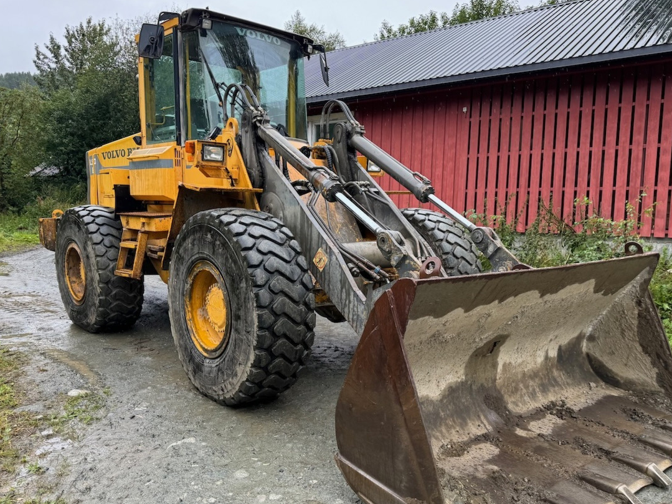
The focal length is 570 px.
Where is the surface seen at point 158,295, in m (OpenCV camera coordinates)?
(-2.50, 0.62, 8.06)

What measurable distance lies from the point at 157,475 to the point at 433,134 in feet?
27.8

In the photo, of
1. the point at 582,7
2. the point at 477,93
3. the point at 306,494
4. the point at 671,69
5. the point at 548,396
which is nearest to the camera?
the point at 306,494

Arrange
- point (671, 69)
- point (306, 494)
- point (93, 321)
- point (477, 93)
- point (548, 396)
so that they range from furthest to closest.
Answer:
point (477, 93), point (671, 69), point (93, 321), point (548, 396), point (306, 494)

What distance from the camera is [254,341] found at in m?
3.33

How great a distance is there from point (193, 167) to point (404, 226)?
1.67 m

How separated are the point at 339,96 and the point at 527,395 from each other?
28.6ft

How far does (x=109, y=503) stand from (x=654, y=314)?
3311 millimetres

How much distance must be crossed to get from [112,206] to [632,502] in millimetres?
5343

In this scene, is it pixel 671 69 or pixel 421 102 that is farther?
pixel 421 102

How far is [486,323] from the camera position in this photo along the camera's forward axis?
2999mm

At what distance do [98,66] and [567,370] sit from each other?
973 inches

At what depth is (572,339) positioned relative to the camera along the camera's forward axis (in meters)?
3.66

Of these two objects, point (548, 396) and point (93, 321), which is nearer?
point (548, 396)

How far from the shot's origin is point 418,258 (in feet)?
12.9

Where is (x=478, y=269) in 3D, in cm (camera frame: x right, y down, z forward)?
(114, 14, 447)

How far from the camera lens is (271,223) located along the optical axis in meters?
3.62

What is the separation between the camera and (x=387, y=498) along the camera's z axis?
7.76ft

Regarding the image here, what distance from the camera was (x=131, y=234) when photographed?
18.0 ft

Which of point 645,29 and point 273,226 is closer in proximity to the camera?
point 273,226

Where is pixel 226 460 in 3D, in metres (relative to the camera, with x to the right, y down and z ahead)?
(-0.59, 1.12, 3.04)

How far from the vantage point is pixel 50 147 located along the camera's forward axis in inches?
840

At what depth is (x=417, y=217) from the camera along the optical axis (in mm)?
4670
